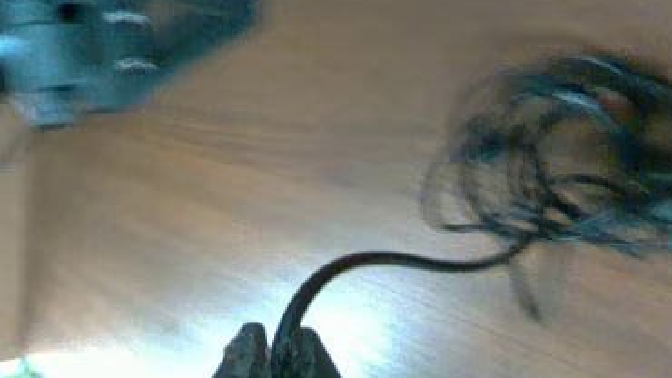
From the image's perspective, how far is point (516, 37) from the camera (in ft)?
1.13

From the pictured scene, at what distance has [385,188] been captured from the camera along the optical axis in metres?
0.41

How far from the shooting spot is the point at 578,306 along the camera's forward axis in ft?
1.07

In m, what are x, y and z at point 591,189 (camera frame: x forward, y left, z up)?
(0.319, -0.132, 0.000)

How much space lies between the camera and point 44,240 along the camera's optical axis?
2.797ft

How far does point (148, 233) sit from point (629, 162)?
1.604 ft

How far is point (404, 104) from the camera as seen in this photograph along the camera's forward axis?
1.306 feet

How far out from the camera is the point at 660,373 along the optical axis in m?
0.30

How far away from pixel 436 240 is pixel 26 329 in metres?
0.78

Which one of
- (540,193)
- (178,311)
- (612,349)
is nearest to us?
(612,349)

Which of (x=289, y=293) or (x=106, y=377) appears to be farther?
(x=106, y=377)

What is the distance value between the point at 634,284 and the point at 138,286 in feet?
1.66

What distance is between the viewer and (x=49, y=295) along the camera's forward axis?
33.04 inches

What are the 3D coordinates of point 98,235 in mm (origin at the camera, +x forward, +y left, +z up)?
(723, 297, -58)

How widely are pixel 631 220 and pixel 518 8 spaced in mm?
131

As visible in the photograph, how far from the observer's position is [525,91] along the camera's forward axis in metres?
0.34

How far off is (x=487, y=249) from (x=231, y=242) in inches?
9.93

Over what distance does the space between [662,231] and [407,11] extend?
0.660 feet

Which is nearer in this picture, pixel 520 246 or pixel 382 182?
pixel 520 246

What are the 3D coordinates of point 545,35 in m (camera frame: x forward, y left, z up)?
(0.332, -0.116, 0.086)

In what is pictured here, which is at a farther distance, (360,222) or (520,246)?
(360,222)

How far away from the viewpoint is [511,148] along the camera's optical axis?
0.35 meters

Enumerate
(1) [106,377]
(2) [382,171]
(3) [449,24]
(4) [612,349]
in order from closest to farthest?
1. (4) [612,349]
2. (3) [449,24]
3. (2) [382,171]
4. (1) [106,377]
